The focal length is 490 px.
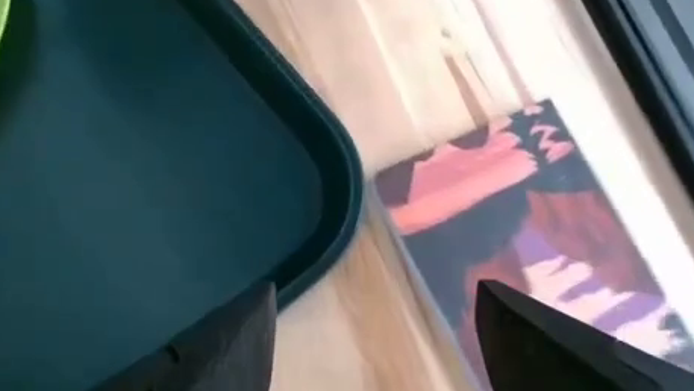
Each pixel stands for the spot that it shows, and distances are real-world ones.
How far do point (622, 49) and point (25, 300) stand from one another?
1.435ft

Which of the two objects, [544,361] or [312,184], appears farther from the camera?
[312,184]

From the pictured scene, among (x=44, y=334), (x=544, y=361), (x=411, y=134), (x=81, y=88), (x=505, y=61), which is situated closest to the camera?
(x=544, y=361)

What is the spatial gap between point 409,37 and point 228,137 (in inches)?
5.91

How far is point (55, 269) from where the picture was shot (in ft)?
0.834

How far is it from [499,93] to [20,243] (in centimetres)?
31.5

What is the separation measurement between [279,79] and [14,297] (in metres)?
0.188

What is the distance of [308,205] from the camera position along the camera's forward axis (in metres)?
0.297

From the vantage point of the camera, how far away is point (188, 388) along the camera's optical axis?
0.059 m

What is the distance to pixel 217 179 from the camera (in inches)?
11.38

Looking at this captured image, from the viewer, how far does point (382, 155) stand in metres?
0.320

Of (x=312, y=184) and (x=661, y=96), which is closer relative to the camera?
(x=312, y=184)

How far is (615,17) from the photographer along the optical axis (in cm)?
38.7

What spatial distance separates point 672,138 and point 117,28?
1.293ft

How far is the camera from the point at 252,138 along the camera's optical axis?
30.2 centimetres

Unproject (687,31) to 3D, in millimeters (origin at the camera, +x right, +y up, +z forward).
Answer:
(276, 133, 408)

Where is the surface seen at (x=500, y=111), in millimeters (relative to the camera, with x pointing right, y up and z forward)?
(108, 59, 352)

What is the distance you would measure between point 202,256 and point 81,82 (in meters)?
0.128

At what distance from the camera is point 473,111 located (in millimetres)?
347

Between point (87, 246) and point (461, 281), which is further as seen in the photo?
point (461, 281)

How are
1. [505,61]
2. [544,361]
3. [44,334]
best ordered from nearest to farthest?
[544,361] → [44,334] → [505,61]

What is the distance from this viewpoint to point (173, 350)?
0.227ft

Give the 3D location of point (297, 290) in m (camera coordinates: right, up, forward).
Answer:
(-0.027, -0.052, 0.266)
